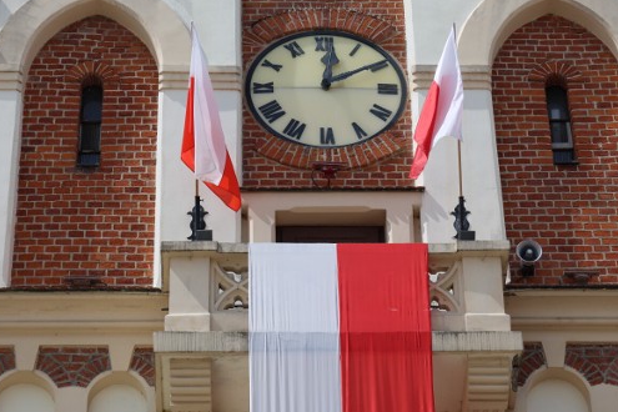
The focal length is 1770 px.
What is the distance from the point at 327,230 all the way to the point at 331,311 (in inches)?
81.8

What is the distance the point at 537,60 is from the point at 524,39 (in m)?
0.28

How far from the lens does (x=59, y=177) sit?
16299mm

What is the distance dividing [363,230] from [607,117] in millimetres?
2581

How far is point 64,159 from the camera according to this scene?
16408 mm

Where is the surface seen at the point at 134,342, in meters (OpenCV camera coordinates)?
(-1.48, 1.15, 15.00)

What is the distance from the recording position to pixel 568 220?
635 inches

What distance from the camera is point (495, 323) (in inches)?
561

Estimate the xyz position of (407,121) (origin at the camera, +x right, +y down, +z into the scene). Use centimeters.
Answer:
(92, -79, 1655)

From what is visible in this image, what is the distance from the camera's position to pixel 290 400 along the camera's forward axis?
45.7ft

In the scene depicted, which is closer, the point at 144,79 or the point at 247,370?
the point at 247,370

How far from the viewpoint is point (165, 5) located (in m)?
17.0

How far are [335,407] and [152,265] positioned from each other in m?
2.65

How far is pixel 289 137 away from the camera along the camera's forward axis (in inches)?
649

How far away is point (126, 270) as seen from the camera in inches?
622

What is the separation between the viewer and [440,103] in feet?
51.3

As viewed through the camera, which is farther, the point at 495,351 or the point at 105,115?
the point at 105,115

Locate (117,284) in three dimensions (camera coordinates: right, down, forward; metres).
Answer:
(-1.69, 0.69, 15.71)

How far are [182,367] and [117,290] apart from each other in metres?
1.20

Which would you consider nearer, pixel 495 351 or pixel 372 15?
pixel 495 351

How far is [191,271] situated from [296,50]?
3409 millimetres
